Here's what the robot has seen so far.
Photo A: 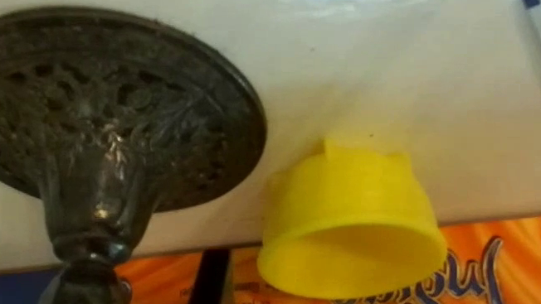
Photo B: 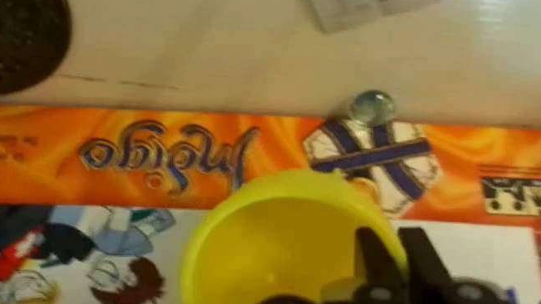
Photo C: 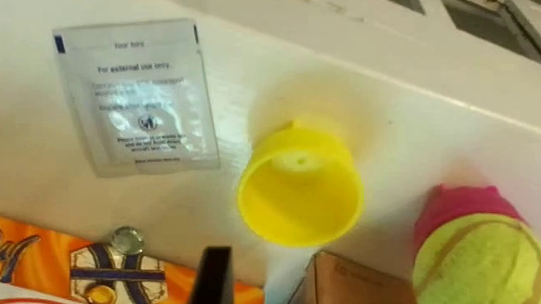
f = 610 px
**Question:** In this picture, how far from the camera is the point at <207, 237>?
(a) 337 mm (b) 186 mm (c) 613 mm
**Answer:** (a) 337 mm

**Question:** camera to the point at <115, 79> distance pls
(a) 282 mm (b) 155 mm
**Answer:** (a) 282 mm

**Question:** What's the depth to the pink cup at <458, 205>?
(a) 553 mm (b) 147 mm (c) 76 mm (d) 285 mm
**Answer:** (d) 285 mm

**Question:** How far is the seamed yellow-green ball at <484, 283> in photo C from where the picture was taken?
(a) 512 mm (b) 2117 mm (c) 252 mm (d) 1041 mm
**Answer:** (c) 252 mm

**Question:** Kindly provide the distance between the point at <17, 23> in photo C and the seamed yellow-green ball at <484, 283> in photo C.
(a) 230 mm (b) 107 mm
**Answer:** (a) 230 mm

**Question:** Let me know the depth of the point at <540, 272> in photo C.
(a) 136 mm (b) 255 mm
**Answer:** (b) 255 mm

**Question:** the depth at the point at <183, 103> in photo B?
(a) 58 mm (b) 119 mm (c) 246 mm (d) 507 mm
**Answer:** (c) 246 mm

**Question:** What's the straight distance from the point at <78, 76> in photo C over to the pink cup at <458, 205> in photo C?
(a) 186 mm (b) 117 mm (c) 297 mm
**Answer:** (a) 186 mm

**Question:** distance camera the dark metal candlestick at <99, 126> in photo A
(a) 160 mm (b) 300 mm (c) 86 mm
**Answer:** (a) 160 mm

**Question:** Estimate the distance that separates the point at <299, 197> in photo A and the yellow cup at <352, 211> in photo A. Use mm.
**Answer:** 18 mm

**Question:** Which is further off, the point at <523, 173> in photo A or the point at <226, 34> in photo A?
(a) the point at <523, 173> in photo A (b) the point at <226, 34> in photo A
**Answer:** (a) the point at <523, 173> in photo A

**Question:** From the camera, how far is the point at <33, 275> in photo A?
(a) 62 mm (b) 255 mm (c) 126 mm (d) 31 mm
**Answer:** (b) 255 mm

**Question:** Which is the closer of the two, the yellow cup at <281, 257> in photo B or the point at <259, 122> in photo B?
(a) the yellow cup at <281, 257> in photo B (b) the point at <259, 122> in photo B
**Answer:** (a) the yellow cup at <281, 257> in photo B

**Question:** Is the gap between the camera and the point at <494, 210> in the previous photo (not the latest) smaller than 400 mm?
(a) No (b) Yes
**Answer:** (b) Yes

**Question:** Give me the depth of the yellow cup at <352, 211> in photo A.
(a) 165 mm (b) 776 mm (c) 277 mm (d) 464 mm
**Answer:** (a) 165 mm

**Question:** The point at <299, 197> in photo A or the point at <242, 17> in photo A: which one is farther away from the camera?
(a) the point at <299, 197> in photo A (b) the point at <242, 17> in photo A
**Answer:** (a) the point at <299, 197> in photo A

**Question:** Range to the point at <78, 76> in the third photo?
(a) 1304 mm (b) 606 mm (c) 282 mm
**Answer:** (c) 282 mm

